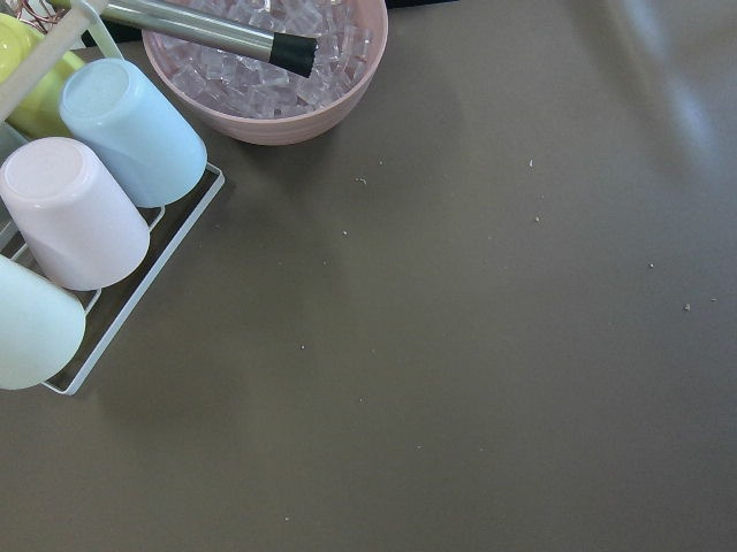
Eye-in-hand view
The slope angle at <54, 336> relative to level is 69 deg.
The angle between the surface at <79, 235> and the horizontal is 67 deg.
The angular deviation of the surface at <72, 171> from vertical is 84 deg.
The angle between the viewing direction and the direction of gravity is 18 deg.
